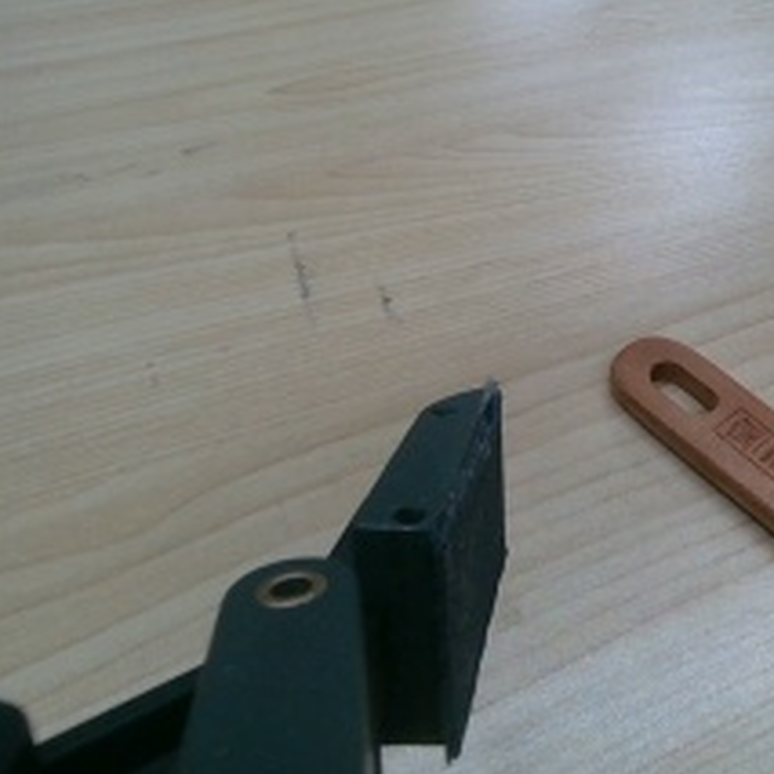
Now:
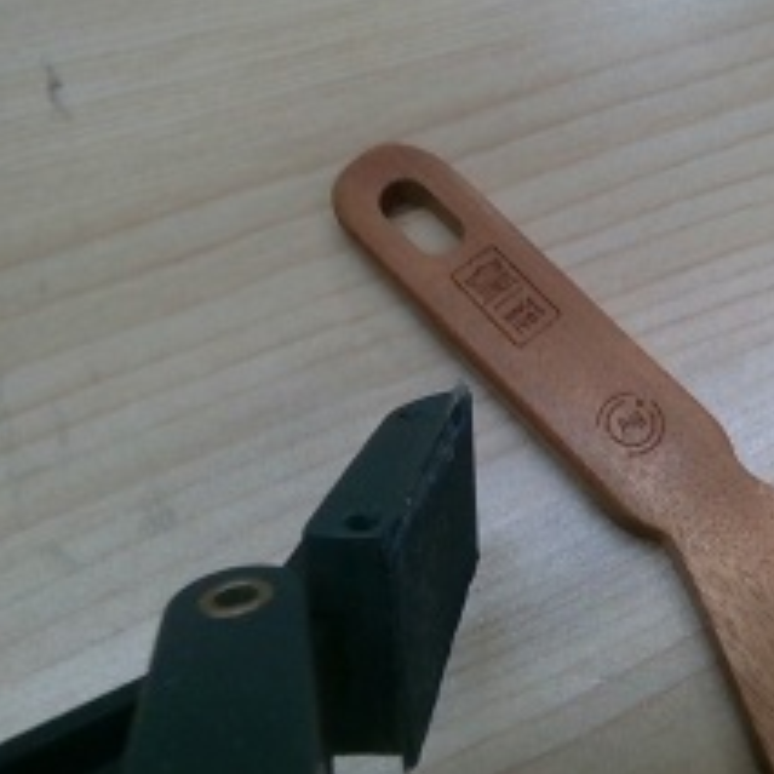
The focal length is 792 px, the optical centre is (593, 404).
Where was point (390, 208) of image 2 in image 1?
[655, 383]
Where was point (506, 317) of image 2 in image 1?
[762, 460]
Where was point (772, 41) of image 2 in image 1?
out of view
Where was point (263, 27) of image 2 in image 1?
[531, 257]
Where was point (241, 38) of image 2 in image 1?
[516, 264]
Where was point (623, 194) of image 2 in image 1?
out of view
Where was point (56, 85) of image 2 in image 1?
[387, 299]
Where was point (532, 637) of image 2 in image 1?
out of view
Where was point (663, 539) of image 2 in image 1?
out of view
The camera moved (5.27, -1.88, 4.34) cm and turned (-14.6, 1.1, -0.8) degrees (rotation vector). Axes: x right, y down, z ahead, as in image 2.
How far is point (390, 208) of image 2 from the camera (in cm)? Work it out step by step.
In image 1: (655, 383)
Lens distortion: small
With the camera's turn undone = (655, 383) rotated by (14.6, -1.1, 0.8) degrees = (644, 176)
Parallax in x = 644 − 390 = 254 px
Pixels from centre = 644 − 593 = 51 px
Depth = (focal length × move right − pixels from centre × move ahead) / parallax = (792 × 5.27 − 51 × 4.34) / 254 = (4173.84 − 221.34) / 254 = 3952.5 / 254 = 15.6 cm
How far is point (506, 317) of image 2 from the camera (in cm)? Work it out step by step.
In image 1: (762, 460)
Lens distortion: small
With the camera's turn undone = (762, 460) rotated by (14.6, -1.1, 0.8) degrees = (749, 259)
Parallax in x = 749 − 506 = 243 px
Pixels from centre = 749 − 593 = 156 px
Depth = (focal length × move right − pixels from centre × move ahead) / parallax = (792 × 5.27 − 156 × 4.34) / 243 = (4173.84 − 677.04) / 243 = 3496.8 / 243 = 14.4 cm
